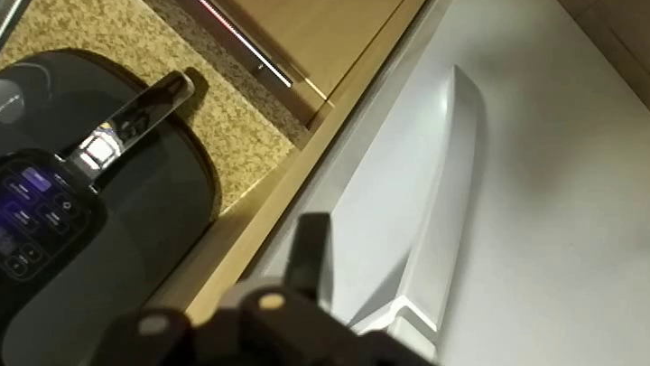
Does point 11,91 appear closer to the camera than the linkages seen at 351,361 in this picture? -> no
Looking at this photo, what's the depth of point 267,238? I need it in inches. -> 21.9 in
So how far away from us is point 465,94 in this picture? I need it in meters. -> 0.663 m
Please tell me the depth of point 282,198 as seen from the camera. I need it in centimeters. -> 59.8 cm
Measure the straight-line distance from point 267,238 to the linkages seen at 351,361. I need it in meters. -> 0.467 m
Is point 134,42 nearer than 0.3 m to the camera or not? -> no
